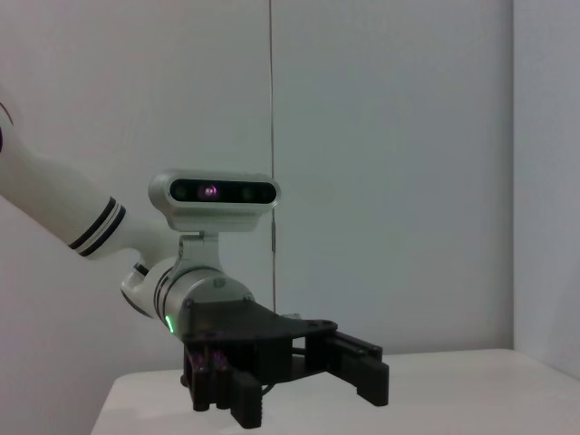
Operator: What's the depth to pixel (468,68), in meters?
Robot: Maybe 0.780 meters.
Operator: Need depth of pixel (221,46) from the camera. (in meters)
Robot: Its depth is about 0.719 meters.
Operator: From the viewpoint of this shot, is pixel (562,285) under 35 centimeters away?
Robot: Nope.
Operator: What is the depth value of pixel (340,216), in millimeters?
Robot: Around 774 millimeters.
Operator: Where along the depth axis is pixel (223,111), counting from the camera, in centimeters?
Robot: Around 72.9 centimeters.
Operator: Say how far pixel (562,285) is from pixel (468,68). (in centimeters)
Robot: Around 32.2 centimeters.
